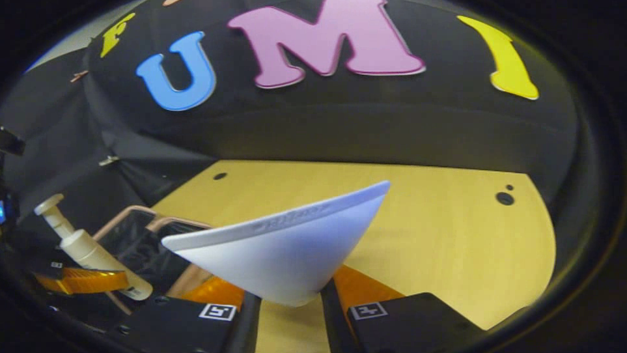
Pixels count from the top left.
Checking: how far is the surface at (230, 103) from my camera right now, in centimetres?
~51.2 centimeters.
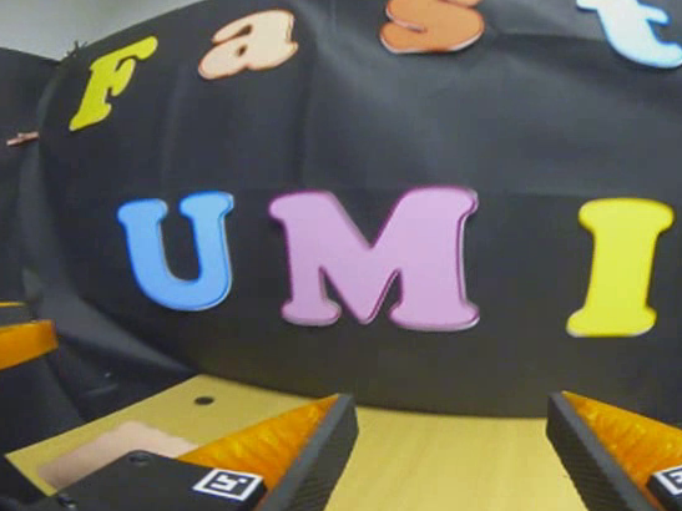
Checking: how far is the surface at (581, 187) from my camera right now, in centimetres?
~48.6 centimeters.
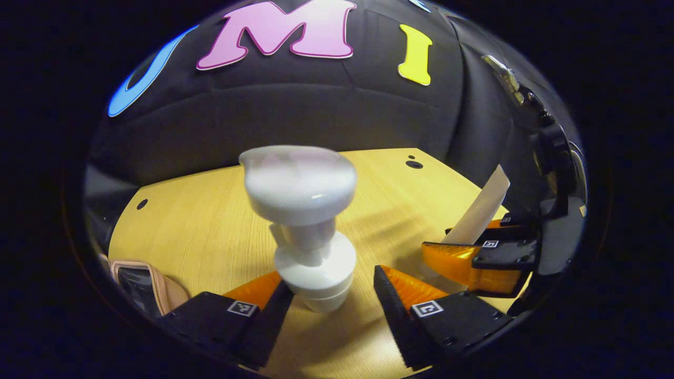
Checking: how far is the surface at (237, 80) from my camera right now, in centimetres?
~24.2 centimeters.
